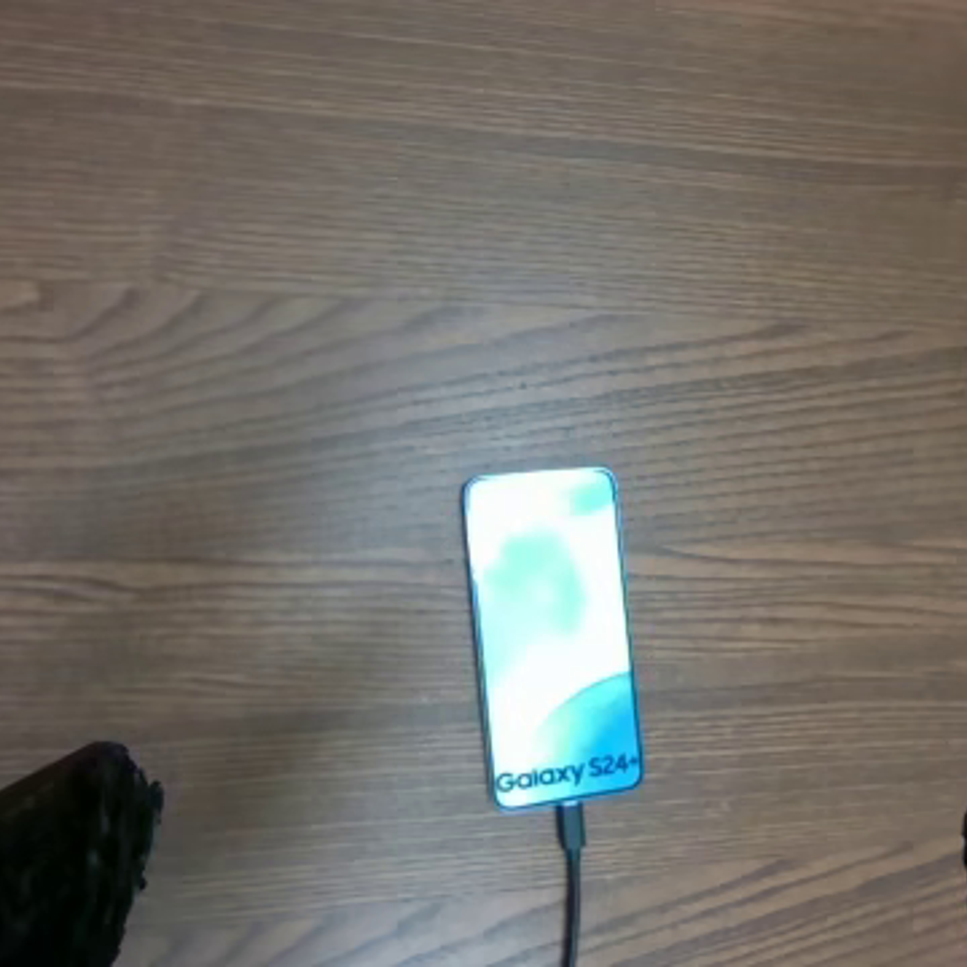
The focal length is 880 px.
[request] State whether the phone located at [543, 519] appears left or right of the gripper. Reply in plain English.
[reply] Relative to the gripper, the phone located at [543, 519] is on the left.
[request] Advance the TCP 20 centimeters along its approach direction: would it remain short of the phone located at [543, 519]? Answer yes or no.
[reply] yes
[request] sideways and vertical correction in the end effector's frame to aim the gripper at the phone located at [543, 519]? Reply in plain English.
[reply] Aligning the claw with the phone located at [543, 519] in the gripper frame takes 1.4 centimeters left and 12.9 centimeters down.
